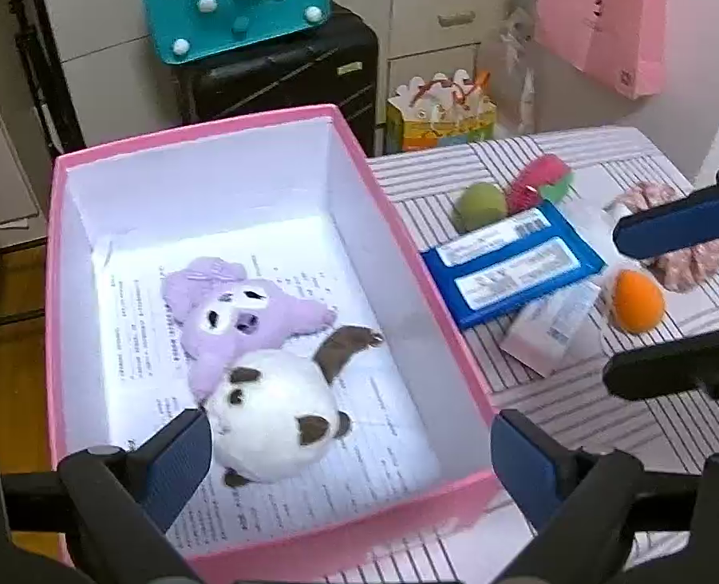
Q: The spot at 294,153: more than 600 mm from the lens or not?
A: no
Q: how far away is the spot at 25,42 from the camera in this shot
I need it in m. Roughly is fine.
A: 1.04 m
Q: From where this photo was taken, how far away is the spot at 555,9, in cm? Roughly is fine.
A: 107 cm
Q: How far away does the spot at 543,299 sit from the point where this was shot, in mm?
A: 425 mm
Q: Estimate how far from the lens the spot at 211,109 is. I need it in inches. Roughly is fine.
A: 36 in
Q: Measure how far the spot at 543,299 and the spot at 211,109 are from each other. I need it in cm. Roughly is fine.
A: 69 cm
